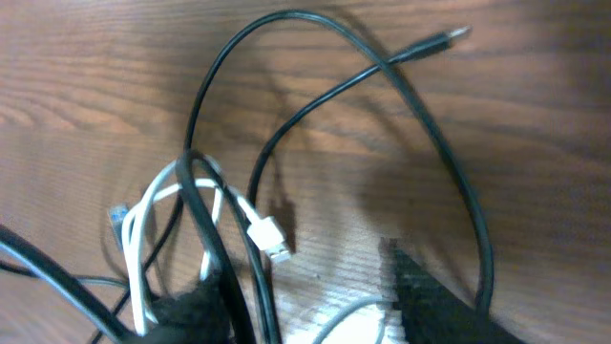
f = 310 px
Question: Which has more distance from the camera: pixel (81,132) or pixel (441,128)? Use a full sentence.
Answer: Of the pair pixel (441,128) and pixel (81,132), the one farther out is pixel (81,132).

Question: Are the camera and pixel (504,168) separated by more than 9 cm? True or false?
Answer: true

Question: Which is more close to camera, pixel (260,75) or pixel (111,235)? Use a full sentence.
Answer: Of pixel (260,75) and pixel (111,235), the shallower in depth is pixel (260,75).

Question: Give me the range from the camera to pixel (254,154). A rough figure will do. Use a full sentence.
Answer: The distance between the camera and pixel (254,154) comes out to 19 cm.

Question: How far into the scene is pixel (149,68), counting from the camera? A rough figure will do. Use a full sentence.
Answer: Relative to the camera, pixel (149,68) sits at a depth of 25 cm.

